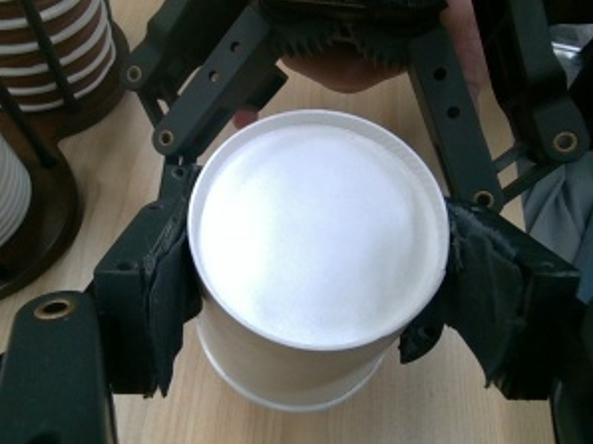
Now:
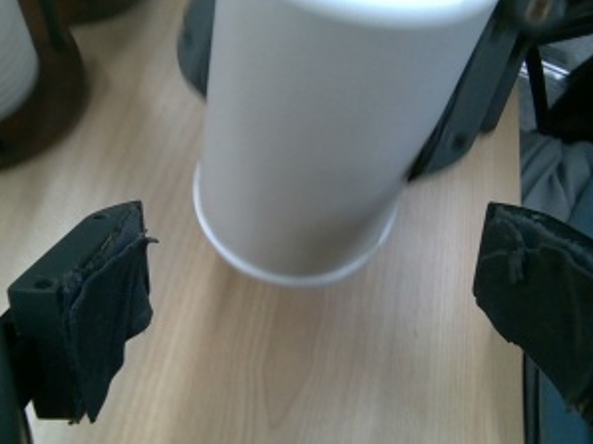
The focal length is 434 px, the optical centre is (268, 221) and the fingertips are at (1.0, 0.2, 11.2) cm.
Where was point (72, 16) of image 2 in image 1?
[57, 132]
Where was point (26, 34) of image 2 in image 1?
[17, 162]
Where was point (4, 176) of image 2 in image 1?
[14, 298]
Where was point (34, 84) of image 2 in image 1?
[29, 205]
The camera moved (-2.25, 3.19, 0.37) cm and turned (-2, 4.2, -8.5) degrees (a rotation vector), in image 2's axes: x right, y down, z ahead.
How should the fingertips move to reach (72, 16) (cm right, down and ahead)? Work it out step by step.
Same point in image 1: (57, 132)
Lens distortion: small
With the camera's turn undone = (57, 132) rotated by (2, -4.2, 8.5) degrees = (32, 78)
Parallax in y = 78 - 16 = 62 px
Pixels from centre = 78 - 221 = -143 px
Depth = (focal length · move down - pixels from centre · move ahead) / parallax = (434 · 3.19 - (-143) · 0.37) / 62 = (1384.46 - (-52.91)) / 62 = 1437.37 / 62 = 23.2 cm
Right of the camera ≈ -10.6 cm
Down from the camera ≈ -11.0 cm
From the fingertips = (right, down, depth) - fingertips = (-10.6, -11.0, 23.2) - (1.0, 0.2, 11.2) = (-11.6, -11.2, 12.0) cm
Between the fingers? no
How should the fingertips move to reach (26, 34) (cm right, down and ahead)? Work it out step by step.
Same point in image 1: (17, 162)
Lens distortion: small
With the camera's turn undone = (17, 162) rotated by (2, -4.2, 8.5) degrees = (-16, 102)
Parallax in y = 102 - 34 = 68 px
Pixels from centre = 102 - 221 = -119 px
Depth = (focal length · move down - pixels from centre · move ahead) / parallax = (434 · 3.19 - (-119) · 0.37) / 68 = (1384.46 - (-44.03)) / 68 = 1428.49 / 68 = 21.0 cm
Right of the camera ≈ -11.9 cm
Down from the camera ≈ -9.1 cm
From the fingertips = (right, down, depth) - fingertips = (-11.9, -9.1, 21.0) - (1.0, 0.2, 11.2) = (-12.9, -9.3, 9.8) cm
Between the fingers? no
